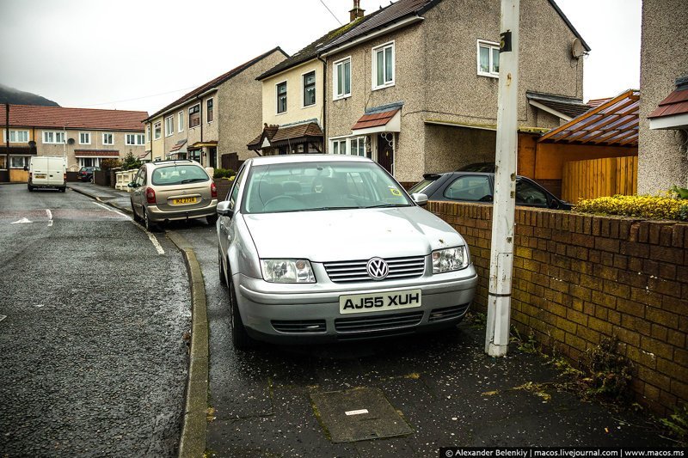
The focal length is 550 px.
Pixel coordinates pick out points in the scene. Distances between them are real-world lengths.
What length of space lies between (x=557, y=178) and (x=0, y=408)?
15.3m

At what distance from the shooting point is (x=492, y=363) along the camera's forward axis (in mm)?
4152

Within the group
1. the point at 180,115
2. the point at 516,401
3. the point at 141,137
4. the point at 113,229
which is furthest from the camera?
the point at 141,137

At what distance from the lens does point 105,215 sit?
17750mm

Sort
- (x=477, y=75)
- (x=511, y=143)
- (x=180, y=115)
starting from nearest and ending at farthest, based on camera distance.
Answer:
(x=511, y=143), (x=477, y=75), (x=180, y=115)

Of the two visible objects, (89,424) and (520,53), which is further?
(520,53)

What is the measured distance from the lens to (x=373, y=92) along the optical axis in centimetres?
1959

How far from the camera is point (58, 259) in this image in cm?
925

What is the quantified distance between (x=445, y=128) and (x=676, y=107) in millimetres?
10083

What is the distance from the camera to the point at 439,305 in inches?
160

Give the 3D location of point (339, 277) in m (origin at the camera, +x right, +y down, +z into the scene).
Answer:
(-0.03, 0.34, 3.87)

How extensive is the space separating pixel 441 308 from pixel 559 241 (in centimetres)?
102

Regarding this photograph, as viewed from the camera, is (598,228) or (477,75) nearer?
(598,228)

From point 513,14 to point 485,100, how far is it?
1513cm

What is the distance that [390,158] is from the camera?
18859 mm

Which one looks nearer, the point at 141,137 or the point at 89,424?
the point at 89,424

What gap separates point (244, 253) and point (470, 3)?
1661 cm

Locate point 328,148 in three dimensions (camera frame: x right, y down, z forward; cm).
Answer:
(-66, -335, 2289)

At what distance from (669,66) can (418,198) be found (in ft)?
19.1

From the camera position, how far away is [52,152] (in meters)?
67.4

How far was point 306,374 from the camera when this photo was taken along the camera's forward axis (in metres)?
4.04

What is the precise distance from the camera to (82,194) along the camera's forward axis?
3316 centimetres

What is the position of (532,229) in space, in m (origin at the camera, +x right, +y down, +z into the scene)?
(1.52, 0.00, 4.46)
